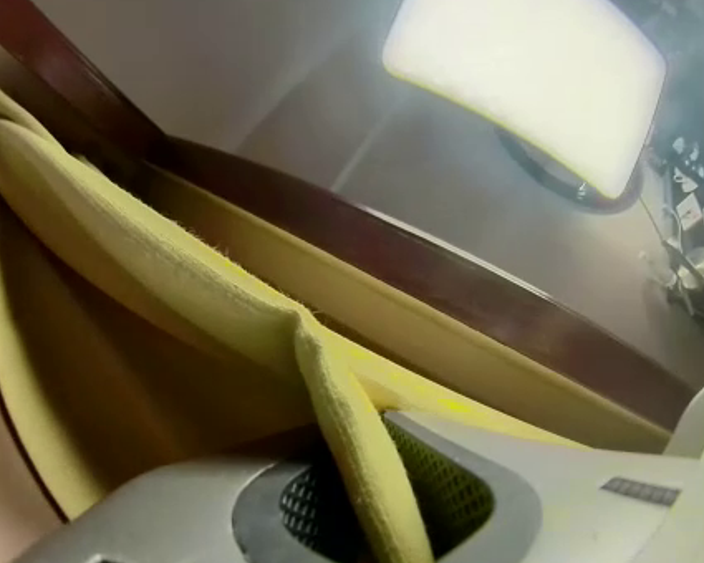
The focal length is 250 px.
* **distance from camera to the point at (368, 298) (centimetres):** 20.0
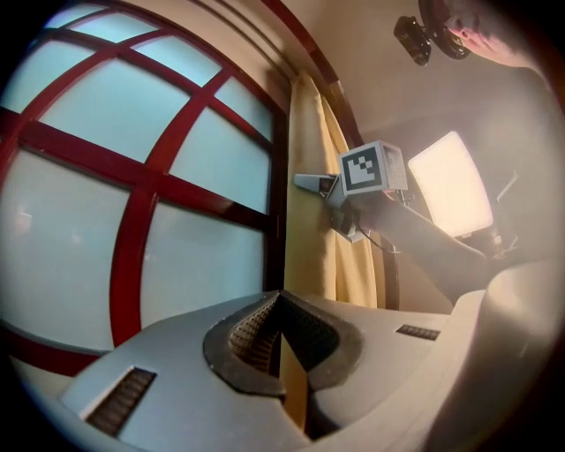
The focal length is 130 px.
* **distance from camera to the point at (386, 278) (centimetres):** 45.8
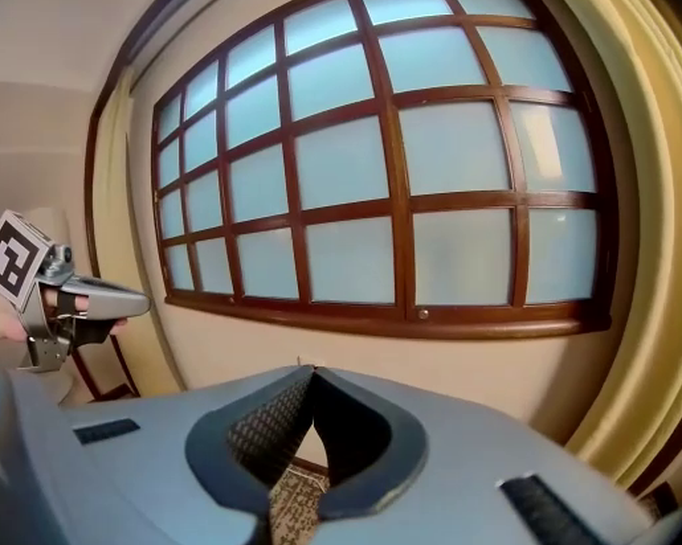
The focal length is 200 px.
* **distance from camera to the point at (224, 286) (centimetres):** 71.6
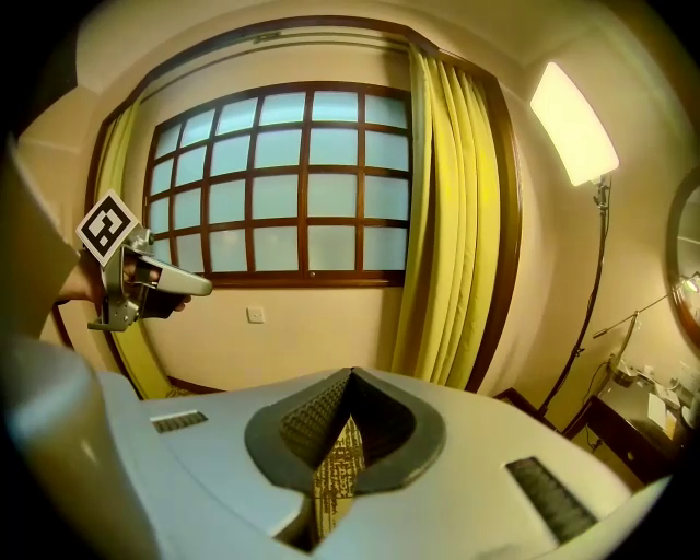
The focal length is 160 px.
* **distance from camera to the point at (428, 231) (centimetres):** 64.6
